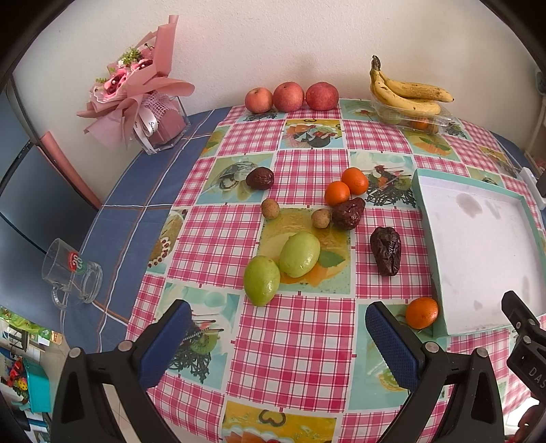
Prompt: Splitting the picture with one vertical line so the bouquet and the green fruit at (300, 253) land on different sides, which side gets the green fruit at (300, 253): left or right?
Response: right

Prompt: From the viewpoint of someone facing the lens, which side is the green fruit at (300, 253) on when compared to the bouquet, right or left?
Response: left

